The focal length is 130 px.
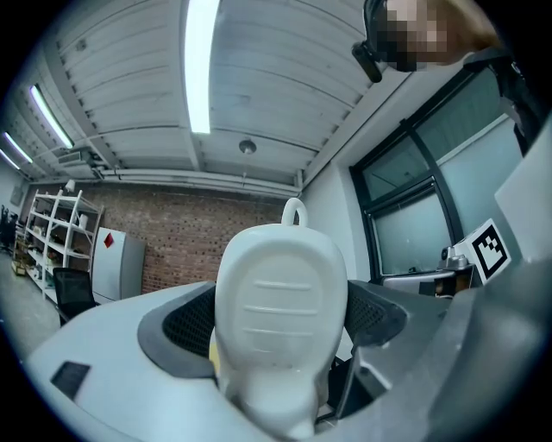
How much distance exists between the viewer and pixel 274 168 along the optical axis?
7.104 feet

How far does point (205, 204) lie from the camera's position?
1.955 meters

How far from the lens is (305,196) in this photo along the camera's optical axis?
7.801 feet

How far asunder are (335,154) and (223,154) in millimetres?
1628

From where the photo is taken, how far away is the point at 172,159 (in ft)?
5.631

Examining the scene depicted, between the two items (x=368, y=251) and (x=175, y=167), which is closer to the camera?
(x=368, y=251)

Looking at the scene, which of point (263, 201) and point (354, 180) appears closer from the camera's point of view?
point (354, 180)

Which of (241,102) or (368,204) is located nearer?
(241,102)

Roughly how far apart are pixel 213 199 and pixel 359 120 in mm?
2293

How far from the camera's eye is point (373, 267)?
3.954 feet

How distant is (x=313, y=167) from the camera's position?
194.1 cm

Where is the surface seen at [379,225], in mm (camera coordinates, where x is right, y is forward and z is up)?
(1193, 1305, -74)

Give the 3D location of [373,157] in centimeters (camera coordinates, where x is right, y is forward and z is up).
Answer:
(125.4, 139.2, 81.5)

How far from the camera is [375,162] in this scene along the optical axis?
1.460 metres

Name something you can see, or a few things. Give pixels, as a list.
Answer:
- soap dish (280,305)

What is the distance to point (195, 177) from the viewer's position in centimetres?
171.6

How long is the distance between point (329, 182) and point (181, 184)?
2.286m

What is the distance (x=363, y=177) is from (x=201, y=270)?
8.937 feet
